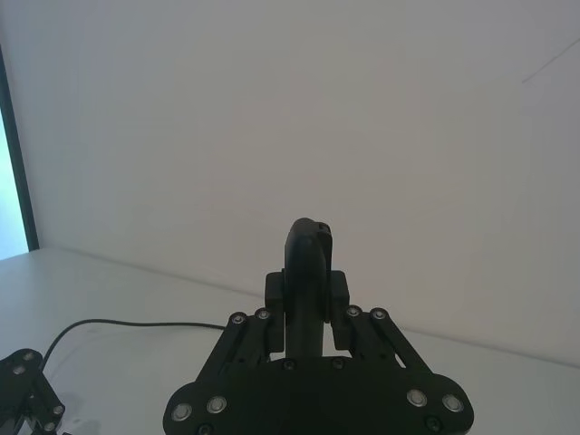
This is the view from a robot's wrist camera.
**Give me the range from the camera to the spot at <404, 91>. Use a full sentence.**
The range from the camera to the spot at <404, 91> is 45.4 centimeters.

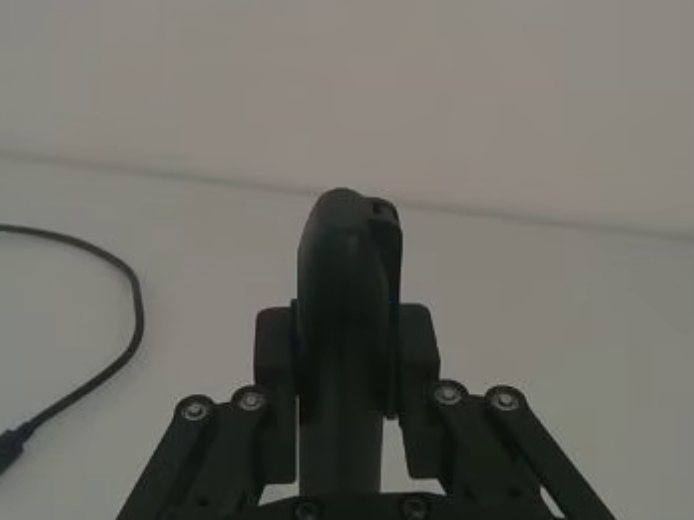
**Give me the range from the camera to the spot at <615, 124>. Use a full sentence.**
The range from the camera to the spot at <615, 124> is 52.0 centimeters.

